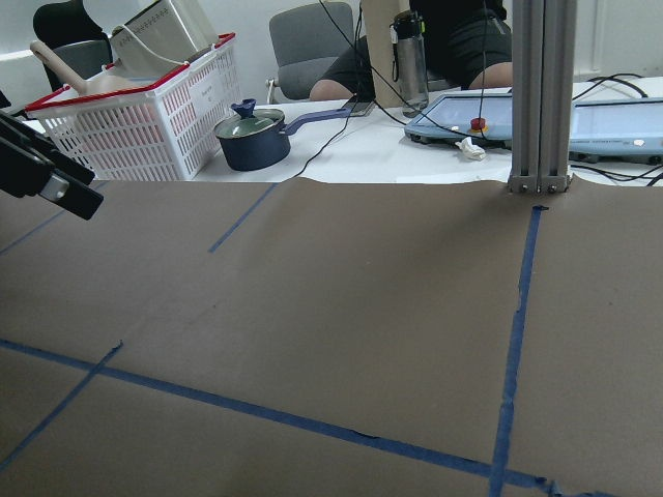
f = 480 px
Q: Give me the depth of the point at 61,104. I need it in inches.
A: I'd estimate 39.5in.
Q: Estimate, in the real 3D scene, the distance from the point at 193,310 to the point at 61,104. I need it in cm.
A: roughly 71.3cm
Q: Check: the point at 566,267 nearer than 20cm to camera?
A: No
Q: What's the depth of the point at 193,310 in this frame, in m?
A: Roughly 0.554m from the viewpoint.
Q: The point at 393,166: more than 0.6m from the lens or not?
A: Yes
